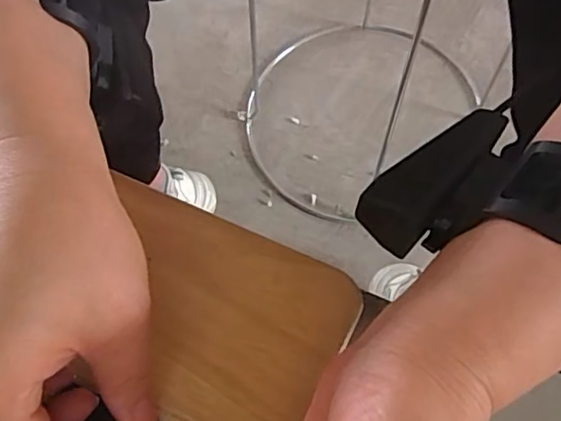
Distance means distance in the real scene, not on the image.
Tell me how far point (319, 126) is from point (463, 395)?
2.437 feet

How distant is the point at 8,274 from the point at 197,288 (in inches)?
3.58

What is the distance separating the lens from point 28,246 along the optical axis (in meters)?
0.185

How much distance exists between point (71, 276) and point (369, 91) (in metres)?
0.780

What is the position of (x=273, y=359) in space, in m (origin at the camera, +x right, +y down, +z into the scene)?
(-0.004, 0.065, 0.243)

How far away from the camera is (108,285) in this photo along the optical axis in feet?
0.642

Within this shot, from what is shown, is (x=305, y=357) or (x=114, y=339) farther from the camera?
(x=305, y=357)

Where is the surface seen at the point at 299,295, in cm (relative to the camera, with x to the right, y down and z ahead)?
(0.8, 3.9, 25.6)

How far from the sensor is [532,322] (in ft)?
0.597

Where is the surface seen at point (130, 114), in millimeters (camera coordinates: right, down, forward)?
(-75, -46, 281)

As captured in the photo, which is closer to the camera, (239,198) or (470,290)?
(470,290)

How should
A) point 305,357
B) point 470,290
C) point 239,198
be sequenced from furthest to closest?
point 239,198
point 305,357
point 470,290

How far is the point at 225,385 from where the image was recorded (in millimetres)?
238

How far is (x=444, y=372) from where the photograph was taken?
0.570ft

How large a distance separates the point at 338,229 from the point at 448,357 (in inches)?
25.21

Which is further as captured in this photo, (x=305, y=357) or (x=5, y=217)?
(x=305, y=357)

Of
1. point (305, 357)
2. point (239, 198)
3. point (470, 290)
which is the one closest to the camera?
point (470, 290)

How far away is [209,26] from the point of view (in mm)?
972

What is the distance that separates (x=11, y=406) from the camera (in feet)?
0.574

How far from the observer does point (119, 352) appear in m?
0.204

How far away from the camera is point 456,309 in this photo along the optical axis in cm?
18.5

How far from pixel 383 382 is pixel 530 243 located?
6.7 cm

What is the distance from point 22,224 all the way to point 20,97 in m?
0.052
